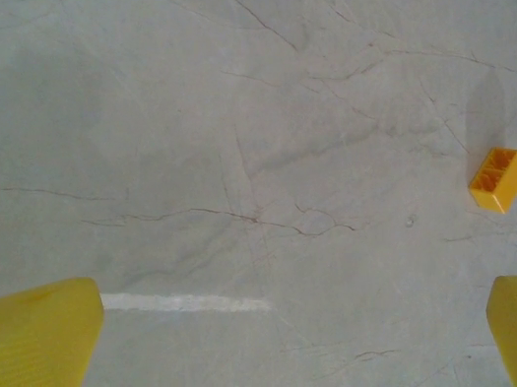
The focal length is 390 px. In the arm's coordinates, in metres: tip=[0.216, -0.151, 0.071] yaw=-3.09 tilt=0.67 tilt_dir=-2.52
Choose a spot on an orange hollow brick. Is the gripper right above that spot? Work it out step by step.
Orange hollow brick: at (496, 184)
Spot straight below the gripper: (207, 237)
Error right in the image ~ 0.156 m
Error up in the image ~ 0.004 m
Image right, in the arm's axes = (cos(yaw), sin(yaw)) = (cos(-3.09), sin(-3.09)) = (-0.999, -0.052)
Image up, in the arm's axes = (-sin(yaw), cos(yaw)) = (0.052, -0.999)
Move = error right * image right + error up * image up = 0.156 * (-0.999, -0.052) + 0.004 * (0.052, -0.999) = (-0.156, -0.012) m
Target = tip + move = (0.216, -0.151) + (-0.156, -0.012) = (0.060, -0.163) m
Length of the move = sqrt((-0.156)**2 + (-0.012)**2) = 0.156 m
Lined up (within 0.02 m)? 0.156 >= 0.02, so no
